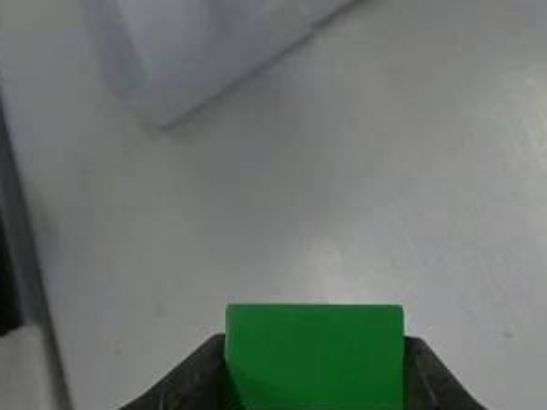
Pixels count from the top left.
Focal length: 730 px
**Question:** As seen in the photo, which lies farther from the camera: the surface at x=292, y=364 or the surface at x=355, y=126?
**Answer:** the surface at x=355, y=126

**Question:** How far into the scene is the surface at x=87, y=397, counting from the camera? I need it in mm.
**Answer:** approximately 483 mm

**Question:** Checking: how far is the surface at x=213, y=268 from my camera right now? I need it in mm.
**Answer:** approximately 466 mm

